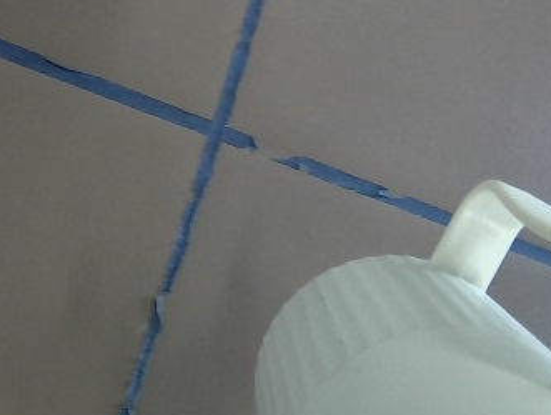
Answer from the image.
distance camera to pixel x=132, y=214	18 inches
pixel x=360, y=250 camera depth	20 inches
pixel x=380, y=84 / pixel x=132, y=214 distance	7 inches
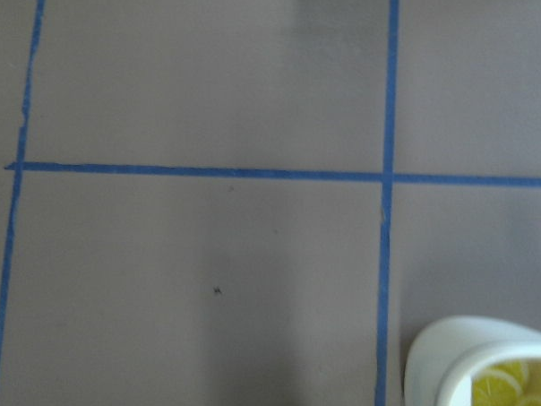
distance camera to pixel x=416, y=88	17 inches
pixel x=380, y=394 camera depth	16 inches
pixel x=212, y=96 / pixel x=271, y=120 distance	3 inches
